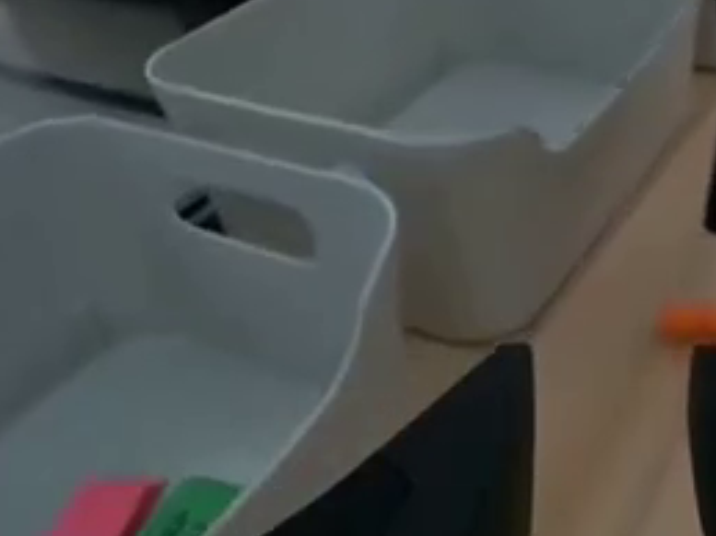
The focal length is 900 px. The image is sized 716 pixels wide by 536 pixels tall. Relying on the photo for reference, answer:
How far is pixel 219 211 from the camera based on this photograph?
10.94 inches

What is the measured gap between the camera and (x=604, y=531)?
0.225m

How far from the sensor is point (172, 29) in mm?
2828

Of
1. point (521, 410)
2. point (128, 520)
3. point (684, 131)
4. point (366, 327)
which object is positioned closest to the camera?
point (521, 410)

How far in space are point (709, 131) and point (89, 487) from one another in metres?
0.271

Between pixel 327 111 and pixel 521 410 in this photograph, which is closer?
pixel 521 410

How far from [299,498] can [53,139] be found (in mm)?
139

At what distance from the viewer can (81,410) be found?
0.977 feet

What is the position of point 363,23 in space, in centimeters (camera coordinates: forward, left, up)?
(38.7, -0.3, 10.5)

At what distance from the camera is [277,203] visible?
249 millimetres

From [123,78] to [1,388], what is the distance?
2.409 m

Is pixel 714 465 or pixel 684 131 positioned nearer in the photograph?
pixel 714 465

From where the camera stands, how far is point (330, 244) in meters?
0.242

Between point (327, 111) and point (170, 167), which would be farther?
point (327, 111)

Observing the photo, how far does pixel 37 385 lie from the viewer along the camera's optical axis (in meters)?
0.301

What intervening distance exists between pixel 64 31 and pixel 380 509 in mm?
3088

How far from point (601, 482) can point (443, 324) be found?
0.073 meters

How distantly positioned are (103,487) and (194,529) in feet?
0.106

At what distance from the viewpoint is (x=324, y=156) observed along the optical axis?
0.852ft

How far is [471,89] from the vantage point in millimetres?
423

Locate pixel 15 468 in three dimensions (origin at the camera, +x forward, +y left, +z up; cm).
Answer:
(28.4, 9.6, -5.7)

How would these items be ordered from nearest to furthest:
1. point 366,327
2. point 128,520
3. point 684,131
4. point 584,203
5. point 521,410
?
point 521,410
point 366,327
point 128,520
point 584,203
point 684,131

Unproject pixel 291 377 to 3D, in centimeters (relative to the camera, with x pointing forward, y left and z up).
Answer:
(28.7, 1.9, -3.3)
